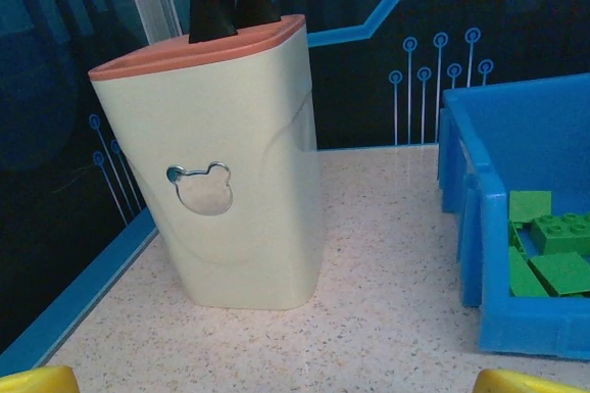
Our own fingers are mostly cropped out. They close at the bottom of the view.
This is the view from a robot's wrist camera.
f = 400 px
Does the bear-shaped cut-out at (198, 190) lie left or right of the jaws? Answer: Left.
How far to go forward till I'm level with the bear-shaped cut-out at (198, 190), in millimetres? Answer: Around 195 mm.
